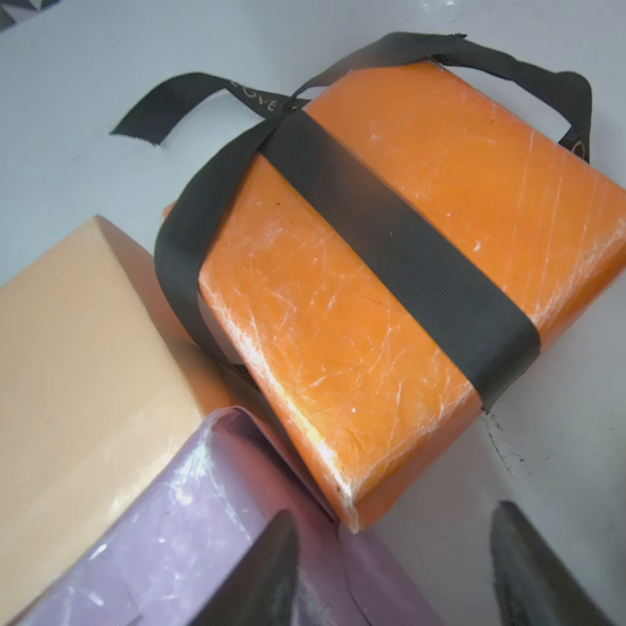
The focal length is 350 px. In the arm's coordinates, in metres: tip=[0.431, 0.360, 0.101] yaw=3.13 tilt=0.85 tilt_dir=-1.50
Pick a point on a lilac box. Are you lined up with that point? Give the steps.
Lilac box: at (147, 577)
Spot straight below the gripper: (367, 517)
Gap right in the picture ≈ -0.066 m
Gap up in the picture ≈ -0.016 m
Picture right, in the arm's axes = (cos(yaw), sin(yaw)) = (cos(3.13), sin(3.13)) = (-1.000, 0.012)
Picture up, in the arm's axes = (-sin(yaw), cos(yaw)) = (-0.012, -1.000)
Move = gap right × picture right + gap up × picture up = -0.066 × (-1.000, 0.012) + (-0.016) × (-0.012, -1.000) = (0.066, 0.015) m
New position = tip + move = (0.431, 0.360) + (0.066, 0.015) = (0.497, 0.375) m
Length of the move = √(0.066² + 0.015²) = 0.068 m
Lined up (within 0.02 m)? 0.068 ≥ 0.02, so no
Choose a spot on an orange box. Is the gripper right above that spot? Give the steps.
Orange box: at (373, 400)
Spot straight below the gripper: (367, 517)
Gap right in the picture ≈ 0.003 m
Gap up in the picture ≈ 0.031 m
Picture right, in the arm's axes = (cos(yaw), sin(yaw)) = (cos(3.13), sin(3.13)) = (-1.000, 0.012)
Picture up, in the arm's axes = (-sin(yaw), cos(yaw)) = (-0.012, -1.000)
Move = gap right × picture right + gap up × picture up = 0.003 × (-1.000, 0.012) + 0.031 × (-0.012, -1.000) = (-0.003, -0.031) m
New position = tip + move = (0.431, 0.360) + (-0.003, -0.031) = (0.428, 0.329) m
Length of the move = √((-0.003)² + (-0.031)²) = 0.031 m
Lined up (within 0.02 m)? 0.031 ≥ 0.02, so no
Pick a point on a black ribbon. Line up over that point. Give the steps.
Black ribbon: at (460, 307)
Spot straight below the gripper: (367, 517)
Gap right in the picture ≈ 0.031 m
Gap up in the picture ≈ 0.059 m
Picture right, in the arm's axes = (cos(yaw), sin(yaw)) = (cos(3.13), sin(3.13)) = (-1.000, 0.012)
Picture up, in the arm's axes = (-sin(yaw), cos(yaw)) = (-0.012, -1.000)
Move = gap right × picture right + gap up × picture up = 0.031 × (-1.000, 0.012) + 0.059 × (-0.012, -1.000) = (-0.032, -0.059) m
New position = tip + move = (0.431, 0.360) + (-0.032, -0.059) = (0.399, 0.301) m
Length of the move = √((-0.032)² + (-0.059)²) = 0.067 m
Lined up already (within 0.02 m)? 0.067 ≥ 0.02, so no
